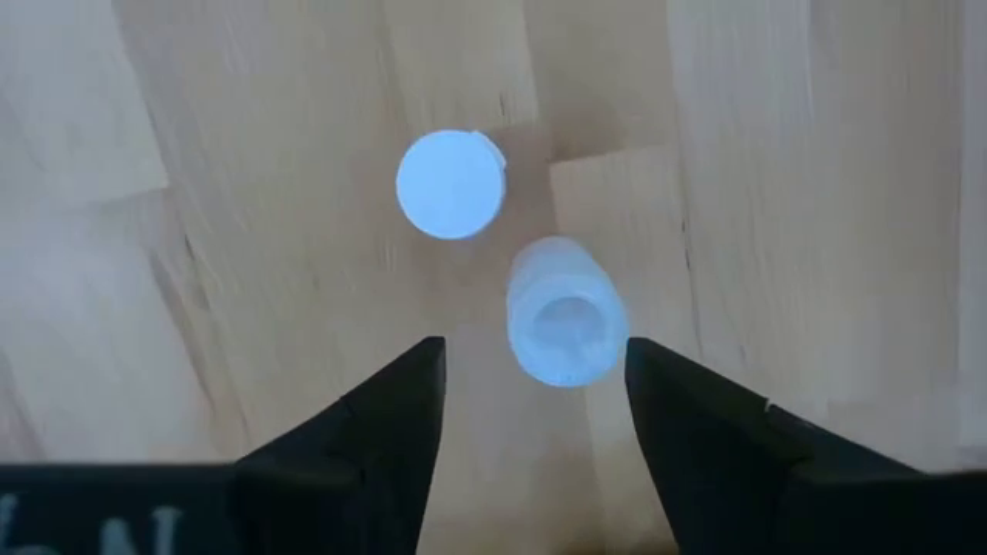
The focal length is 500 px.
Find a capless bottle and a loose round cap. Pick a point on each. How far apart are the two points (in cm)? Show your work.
Capless bottle: pixel (566, 330), depth ≈ 12.8 cm
Loose round cap: pixel (449, 184), depth ≈ 12.0 cm
Offset across the image ≈ 4.6 cm
Depth offset = 12.8 − 12.0 = 0.8 cm
Total distance = √(offset across the image² + depth offset²) = √(4.6² + 0.8²) = 4.7 cm
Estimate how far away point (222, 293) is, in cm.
19.6
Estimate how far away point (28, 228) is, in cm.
19.5
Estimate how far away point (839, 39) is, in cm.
16.4
